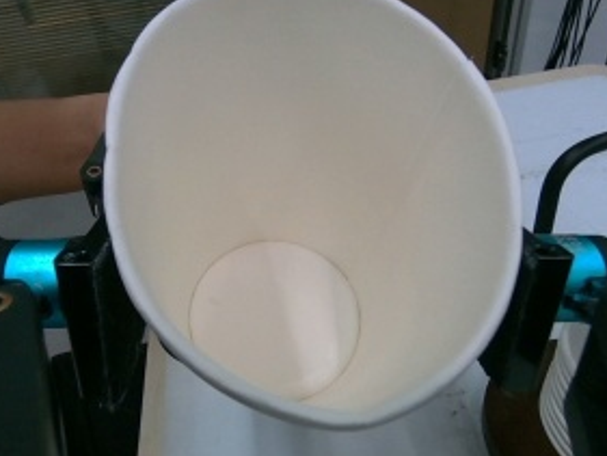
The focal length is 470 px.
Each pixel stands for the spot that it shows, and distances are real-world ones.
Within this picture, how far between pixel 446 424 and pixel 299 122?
0.611ft

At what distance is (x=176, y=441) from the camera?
0.227m

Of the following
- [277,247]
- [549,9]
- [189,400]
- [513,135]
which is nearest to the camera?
[277,247]

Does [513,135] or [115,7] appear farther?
[115,7]

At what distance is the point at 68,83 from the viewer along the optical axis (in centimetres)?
170.5

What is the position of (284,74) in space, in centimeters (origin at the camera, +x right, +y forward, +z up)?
(-0.4, 9.2, 3.0)

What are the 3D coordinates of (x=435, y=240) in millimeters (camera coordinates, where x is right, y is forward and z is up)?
(24, 90, -2)

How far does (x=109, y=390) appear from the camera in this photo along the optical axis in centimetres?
7.6

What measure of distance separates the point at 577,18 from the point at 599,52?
18.8 centimetres

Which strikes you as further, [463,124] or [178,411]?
[178,411]

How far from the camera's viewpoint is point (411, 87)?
90mm

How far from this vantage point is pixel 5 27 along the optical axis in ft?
5.039

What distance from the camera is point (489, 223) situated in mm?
81

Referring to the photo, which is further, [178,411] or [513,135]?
[513,135]

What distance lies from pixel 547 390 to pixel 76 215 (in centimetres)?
179.3

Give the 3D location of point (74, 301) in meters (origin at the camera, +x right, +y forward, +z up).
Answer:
(-0.036, 0.070, -0.011)

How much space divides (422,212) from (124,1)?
189.2cm

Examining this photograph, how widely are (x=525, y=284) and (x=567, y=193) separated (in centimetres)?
35.4

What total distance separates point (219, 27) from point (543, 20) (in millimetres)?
2257

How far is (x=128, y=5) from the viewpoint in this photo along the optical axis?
166.7 centimetres

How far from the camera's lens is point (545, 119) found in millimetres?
506

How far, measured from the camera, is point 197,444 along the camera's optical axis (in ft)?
0.742

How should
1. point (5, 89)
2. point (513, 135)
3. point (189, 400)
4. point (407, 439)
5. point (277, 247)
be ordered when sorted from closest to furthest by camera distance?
point (277, 247)
point (407, 439)
point (189, 400)
point (513, 135)
point (5, 89)
